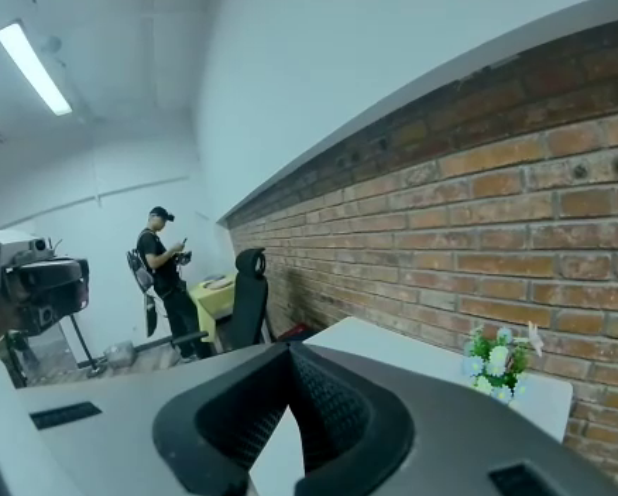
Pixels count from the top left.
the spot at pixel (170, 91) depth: 1.92 meters
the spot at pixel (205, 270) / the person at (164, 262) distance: 0.98 meters
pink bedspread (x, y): can't see any pink bedspread
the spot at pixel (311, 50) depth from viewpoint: 0.49 meters
